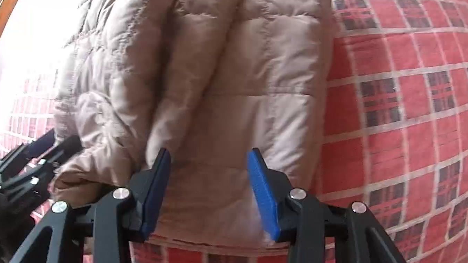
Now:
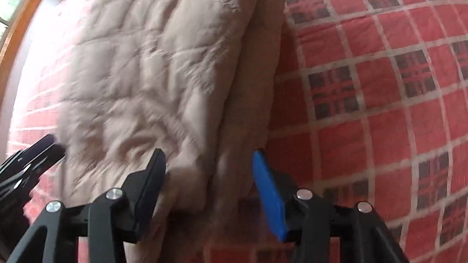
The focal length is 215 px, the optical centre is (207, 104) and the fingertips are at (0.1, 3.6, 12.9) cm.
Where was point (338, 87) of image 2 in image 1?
[385, 97]
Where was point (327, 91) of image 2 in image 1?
[376, 100]
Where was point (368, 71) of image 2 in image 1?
[407, 84]
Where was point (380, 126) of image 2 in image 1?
[415, 136]
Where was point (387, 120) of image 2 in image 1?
[420, 130]
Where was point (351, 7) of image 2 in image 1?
[393, 22]
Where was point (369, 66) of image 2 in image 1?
[409, 80]
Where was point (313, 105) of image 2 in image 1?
[365, 112]
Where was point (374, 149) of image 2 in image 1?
[410, 155]
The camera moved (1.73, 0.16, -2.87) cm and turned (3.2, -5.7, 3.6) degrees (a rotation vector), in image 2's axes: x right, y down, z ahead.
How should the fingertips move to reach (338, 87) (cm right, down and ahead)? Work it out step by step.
In image 1: (385, 97)
Lens distortion: too large to triangulate
Estimated depth ≈ 19.4 cm
Right of the camera ≈ 13.7 cm
Down from the camera ≈ -1.7 cm
Offset = (right, down, depth) − fingertips = (13.7, -1.7, 19.4) − (0.1, 3.6, 12.9) = (13.6, -5.3, 6.5) cm
Between the fingers? no
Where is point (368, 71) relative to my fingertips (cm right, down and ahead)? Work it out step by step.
In image 1: (407, 84)
Lens distortion: too large to triangulate
Estimated depth ≈ 18.2 cm
Right of the camera ≈ 17.4 cm
Down from the camera ≈ -3.6 cm
Offset = (right, down, depth) − fingertips = (17.4, -3.6, 18.2) − (0.1, 3.6, 12.9) = (17.3, -7.2, 5.3) cm
Between the fingers? no
